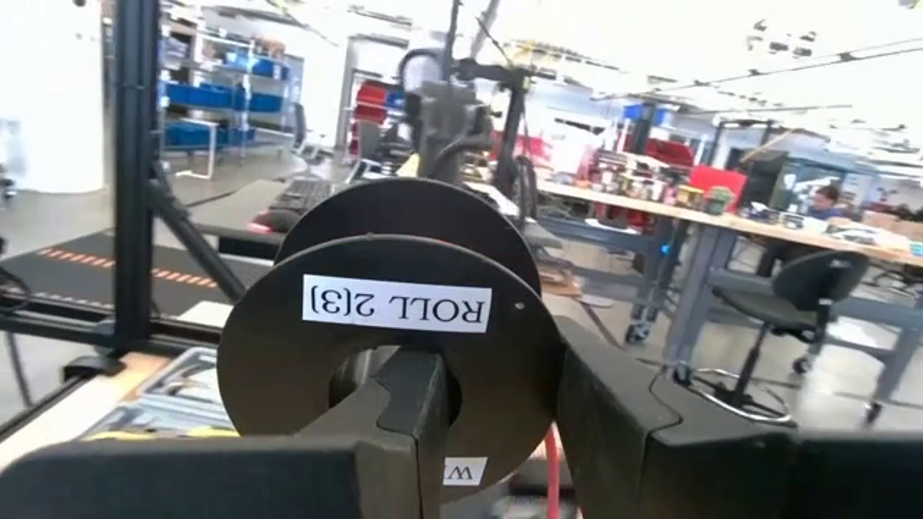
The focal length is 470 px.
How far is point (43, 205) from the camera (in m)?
3.356
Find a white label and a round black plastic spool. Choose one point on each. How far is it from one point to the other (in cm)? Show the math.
White label: pixel (348, 302), depth ≈ 9.0 cm
Round black plastic spool: pixel (283, 352), depth ≈ 9.4 cm
Difference across the image ≈ 1.7 cm
Depth difference = 9.4 - 9.0 = 0.4 cm
Total distance = √(difference across the image² + depth difference²) = √(1.7² + 0.4²) = 1.7 cm
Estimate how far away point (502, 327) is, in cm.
9.2
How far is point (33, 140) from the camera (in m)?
3.350
